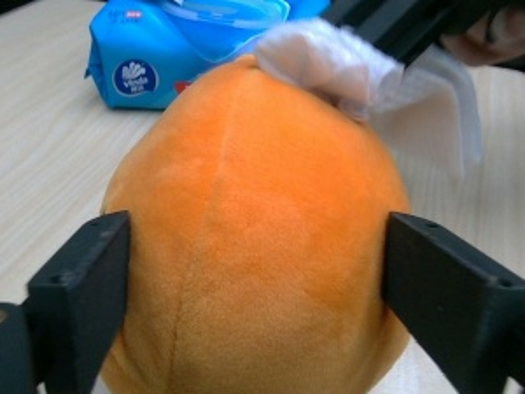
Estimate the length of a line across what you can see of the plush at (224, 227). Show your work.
Actual size: about 6.0 cm
Edges: (132, 227), (384, 227)
Apparent size = 384 - 132 = 252 px
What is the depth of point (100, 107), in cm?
32.5
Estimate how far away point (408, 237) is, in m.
0.085
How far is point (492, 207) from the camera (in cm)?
24.1
